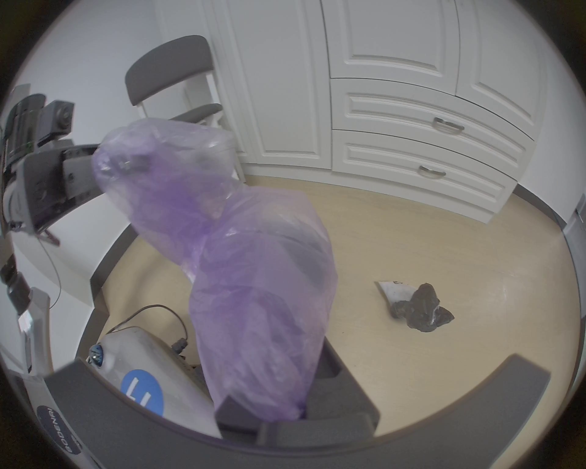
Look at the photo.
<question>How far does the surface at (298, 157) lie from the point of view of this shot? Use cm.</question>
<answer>67.6 cm</answer>
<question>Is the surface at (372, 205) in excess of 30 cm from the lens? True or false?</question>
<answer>True</answer>
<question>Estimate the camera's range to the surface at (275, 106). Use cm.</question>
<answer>52.1 cm</answer>
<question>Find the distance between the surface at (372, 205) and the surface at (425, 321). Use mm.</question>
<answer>483 mm</answer>
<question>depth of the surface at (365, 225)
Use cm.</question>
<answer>54.9 cm</answer>
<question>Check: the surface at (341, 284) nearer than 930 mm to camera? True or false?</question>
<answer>True</answer>
